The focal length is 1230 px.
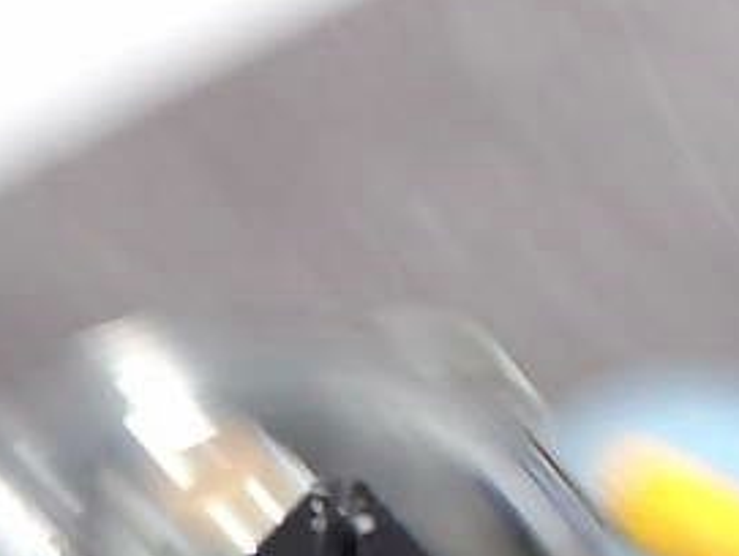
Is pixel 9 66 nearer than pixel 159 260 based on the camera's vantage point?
No

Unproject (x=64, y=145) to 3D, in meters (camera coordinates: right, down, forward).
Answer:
(-0.212, -0.092, 0.854)

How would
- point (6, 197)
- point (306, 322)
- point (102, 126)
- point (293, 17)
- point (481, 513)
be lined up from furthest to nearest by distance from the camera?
point (293, 17) → point (102, 126) → point (6, 197) → point (306, 322) → point (481, 513)

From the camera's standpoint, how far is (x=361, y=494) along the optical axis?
13.3cm

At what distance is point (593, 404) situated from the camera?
63.8 centimetres

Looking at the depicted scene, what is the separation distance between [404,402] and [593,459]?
153 mm

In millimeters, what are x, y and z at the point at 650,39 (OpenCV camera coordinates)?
(202, -172, 897)

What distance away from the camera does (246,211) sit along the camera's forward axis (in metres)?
0.784

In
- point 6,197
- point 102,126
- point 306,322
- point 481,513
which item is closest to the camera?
point 481,513

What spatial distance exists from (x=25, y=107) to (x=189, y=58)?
132mm

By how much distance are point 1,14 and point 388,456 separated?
1.591ft

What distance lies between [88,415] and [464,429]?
5.64 inches

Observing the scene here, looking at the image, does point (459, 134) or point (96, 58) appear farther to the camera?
point (96, 58)

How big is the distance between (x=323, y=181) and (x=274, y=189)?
0.106 feet

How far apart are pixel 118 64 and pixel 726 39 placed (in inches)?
17.26

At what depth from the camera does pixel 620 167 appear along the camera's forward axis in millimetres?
790

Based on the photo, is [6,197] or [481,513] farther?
[6,197]

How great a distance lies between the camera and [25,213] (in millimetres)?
797

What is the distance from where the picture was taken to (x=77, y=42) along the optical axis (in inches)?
34.20

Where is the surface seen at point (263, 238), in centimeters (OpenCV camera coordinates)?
(-6.6, -2.5, 76.4)

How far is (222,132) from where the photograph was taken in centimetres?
85.1

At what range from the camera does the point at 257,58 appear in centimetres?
92.1

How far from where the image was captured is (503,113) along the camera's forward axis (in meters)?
0.844
